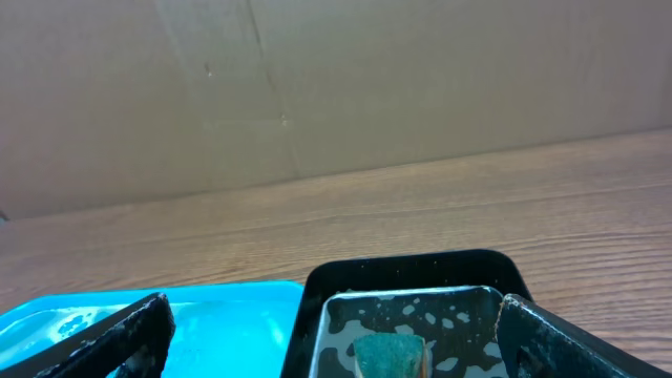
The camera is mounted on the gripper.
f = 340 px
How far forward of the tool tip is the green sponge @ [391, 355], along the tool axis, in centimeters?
10.1 cm more.

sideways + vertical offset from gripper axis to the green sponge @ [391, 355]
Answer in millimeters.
Shift 41 mm to the right and 140 mm down.

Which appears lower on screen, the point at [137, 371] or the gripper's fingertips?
The point at [137, 371] is lower in the frame.

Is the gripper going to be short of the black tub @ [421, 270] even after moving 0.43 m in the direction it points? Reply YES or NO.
NO

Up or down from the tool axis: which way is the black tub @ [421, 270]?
In the tool frame, the vertical direction toward the black tub @ [421, 270] is down.

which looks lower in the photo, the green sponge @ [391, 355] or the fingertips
The green sponge @ [391, 355] is lower in the photo.

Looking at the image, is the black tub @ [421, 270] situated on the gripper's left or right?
Right, I think.

